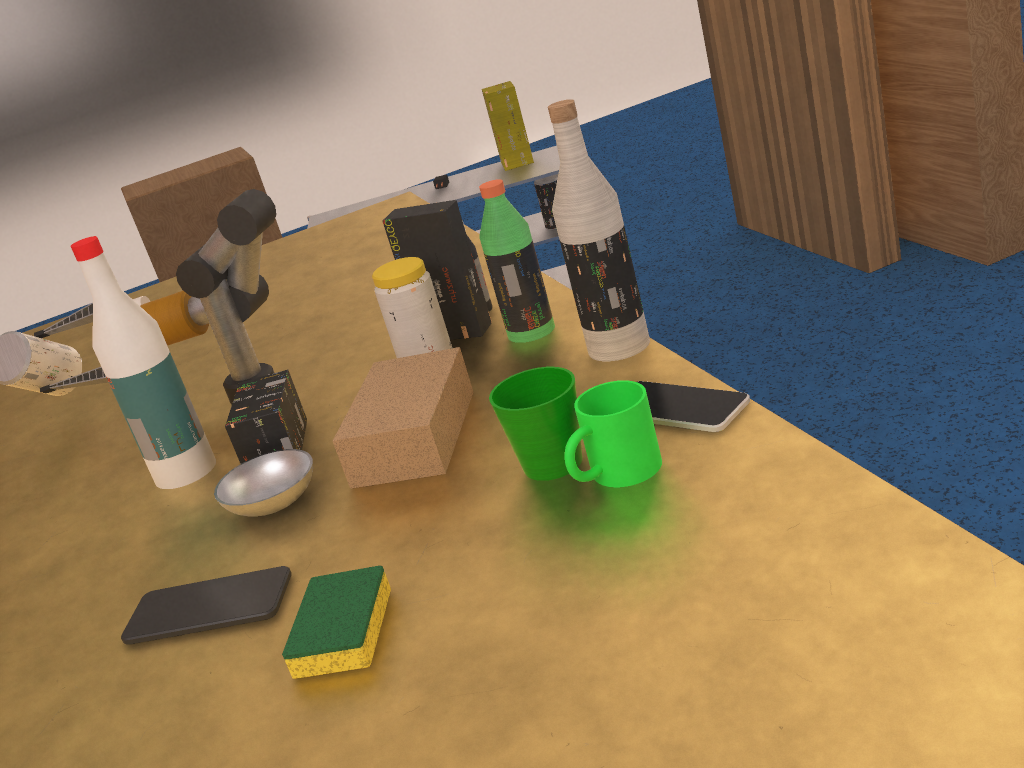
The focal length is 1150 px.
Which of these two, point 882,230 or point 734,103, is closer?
point 882,230

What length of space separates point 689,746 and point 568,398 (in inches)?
16.14

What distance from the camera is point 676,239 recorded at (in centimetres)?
426.9

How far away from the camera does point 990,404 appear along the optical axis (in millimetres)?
2758

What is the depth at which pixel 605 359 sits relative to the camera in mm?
1366

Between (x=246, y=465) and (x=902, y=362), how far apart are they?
2.197 metres

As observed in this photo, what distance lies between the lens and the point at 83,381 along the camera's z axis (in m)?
1.567

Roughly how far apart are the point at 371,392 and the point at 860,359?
2117 mm

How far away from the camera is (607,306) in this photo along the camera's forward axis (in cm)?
133.1

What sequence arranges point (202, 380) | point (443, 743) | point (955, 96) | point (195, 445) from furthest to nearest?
point (955, 96)
point (202, 380)
point (195, 445)
point (443, 743)

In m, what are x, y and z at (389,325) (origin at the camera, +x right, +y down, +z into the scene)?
(-0.153, -0.073, 1.438)

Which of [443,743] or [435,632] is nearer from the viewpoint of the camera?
[443,743]

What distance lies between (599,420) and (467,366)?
0.403m

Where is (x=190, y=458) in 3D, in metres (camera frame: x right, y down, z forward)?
(-0.377, 0.087, 1.354)

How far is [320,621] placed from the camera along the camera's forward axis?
99.1cm

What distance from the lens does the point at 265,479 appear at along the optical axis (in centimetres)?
129.8

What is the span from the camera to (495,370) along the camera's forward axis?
142.4cm
